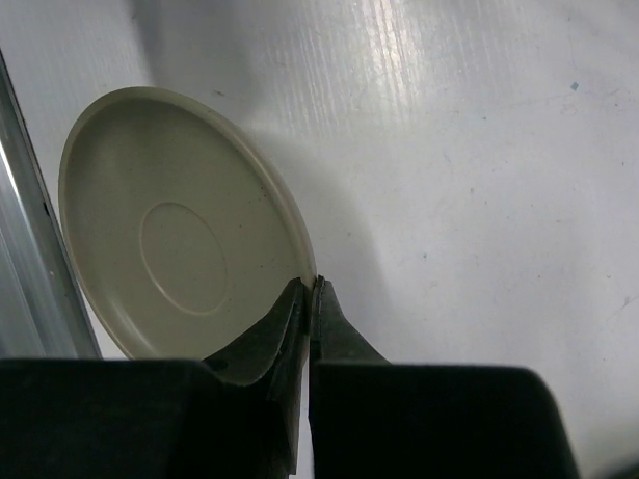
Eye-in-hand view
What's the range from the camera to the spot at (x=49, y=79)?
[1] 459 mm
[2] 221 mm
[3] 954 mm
2
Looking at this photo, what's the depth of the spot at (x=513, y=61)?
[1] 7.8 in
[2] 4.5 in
1
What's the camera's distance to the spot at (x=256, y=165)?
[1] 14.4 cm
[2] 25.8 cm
1
